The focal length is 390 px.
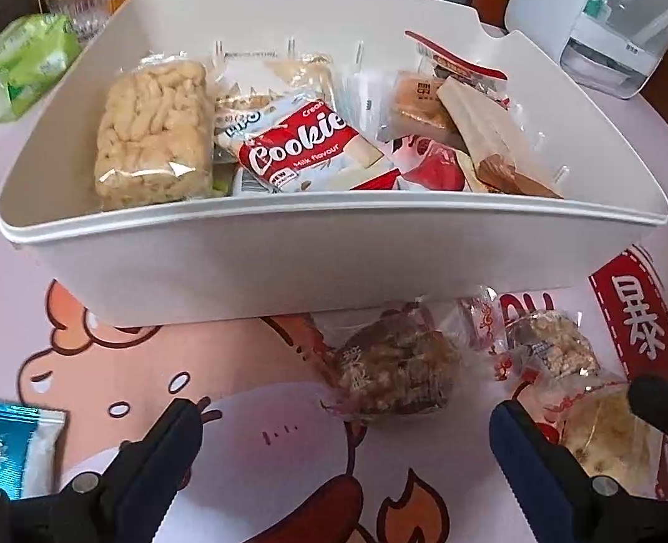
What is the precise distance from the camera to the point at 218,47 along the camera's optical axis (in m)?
0.263

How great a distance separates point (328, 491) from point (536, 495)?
9.3 cm

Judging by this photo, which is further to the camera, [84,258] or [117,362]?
[117,362]

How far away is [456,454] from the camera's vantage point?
0.154 m

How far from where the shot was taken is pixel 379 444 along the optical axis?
6.02 inches

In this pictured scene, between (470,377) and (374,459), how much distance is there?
0.208 ft

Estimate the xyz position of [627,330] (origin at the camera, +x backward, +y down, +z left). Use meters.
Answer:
(-0.208, 0.037, -0.203)

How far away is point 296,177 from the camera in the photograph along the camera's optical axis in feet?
0.555

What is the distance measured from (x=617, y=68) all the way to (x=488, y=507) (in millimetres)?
611

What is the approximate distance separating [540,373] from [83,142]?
24.8cm

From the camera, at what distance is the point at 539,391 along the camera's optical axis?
0.175 meters

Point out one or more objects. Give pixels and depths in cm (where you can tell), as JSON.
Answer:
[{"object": "smaller cluster pack", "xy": [550, 350], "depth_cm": 15.4}, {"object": "brown nut-cluster pack", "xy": [394, 369], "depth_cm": 14.3}, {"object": "white bin", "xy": [281, 250], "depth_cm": 12.6}, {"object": "pale puffed-snack bag", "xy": [605, 431], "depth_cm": 13.9}, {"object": "green tissue pack", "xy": [19, 63]}, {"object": "red Cookie pack", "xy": [303, 147], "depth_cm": 18.0}]

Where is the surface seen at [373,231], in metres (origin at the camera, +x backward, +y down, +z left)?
(-0.125, -0.013, -0.013)

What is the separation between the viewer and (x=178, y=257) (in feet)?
0.388

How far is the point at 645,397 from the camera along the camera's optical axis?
101 millimetres

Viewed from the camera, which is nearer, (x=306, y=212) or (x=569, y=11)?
(x=306, y=212)

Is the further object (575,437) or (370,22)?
(370,22)

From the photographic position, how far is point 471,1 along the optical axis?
50.4 cm
